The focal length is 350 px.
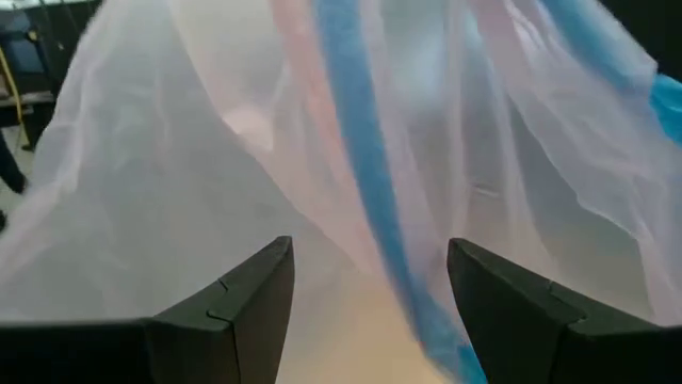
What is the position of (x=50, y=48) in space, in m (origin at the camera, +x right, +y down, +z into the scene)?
(-1.718, -0.859, 2.003)

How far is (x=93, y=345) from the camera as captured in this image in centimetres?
3.4

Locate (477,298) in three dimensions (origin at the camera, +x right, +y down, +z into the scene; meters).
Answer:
(0.033, 0.025, 0.084)

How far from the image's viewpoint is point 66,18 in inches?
114.48

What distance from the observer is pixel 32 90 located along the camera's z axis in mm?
2026

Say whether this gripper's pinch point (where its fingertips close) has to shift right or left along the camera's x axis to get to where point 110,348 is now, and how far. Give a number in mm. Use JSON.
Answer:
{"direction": "left", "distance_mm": 33}

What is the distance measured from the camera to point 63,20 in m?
2.908

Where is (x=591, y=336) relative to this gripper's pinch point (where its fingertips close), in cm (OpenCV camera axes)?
(2.8, 0.3, -5.7)

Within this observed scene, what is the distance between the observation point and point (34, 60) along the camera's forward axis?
1973mm

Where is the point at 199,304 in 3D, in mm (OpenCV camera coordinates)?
(-26, 20, 63)

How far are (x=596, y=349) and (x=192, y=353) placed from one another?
0.058 m

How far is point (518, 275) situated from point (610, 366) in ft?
0.093

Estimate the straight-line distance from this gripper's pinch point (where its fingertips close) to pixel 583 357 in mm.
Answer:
62

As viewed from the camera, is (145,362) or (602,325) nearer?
(145,362)

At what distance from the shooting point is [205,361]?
0.049m

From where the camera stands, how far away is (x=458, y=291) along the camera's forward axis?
0.093 metres

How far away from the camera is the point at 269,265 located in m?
0.082

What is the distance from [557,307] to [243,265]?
66 millimetres

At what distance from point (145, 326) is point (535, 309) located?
6.4 cm

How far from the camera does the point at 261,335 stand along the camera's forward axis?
74mm

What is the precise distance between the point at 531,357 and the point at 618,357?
0.020m

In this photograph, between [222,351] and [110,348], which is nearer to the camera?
[110,348]
